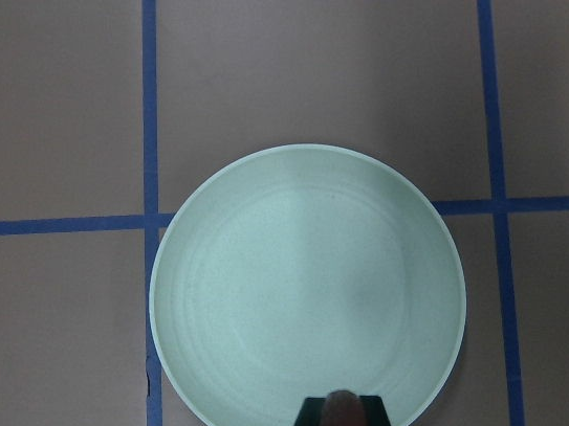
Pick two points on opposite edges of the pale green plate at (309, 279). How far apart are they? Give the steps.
True size ≈ 19.9 cm
Edge pixels: (150, 309), (462, 275)
Size in the image = √((462 - 150)² + (309 - 275)²) = 314 px
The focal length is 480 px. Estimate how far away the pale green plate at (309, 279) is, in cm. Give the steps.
Distance = focal length · true size / size in the image = 480 · 19.9 / 314 = 30.4 cm
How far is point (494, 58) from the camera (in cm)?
34.3
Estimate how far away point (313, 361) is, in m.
0.325
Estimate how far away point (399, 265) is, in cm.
32.9
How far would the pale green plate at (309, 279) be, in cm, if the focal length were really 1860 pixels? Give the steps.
Distance = focal length · true size / size in the image = 1860 · 19.9 / 314 = 117.9 cm
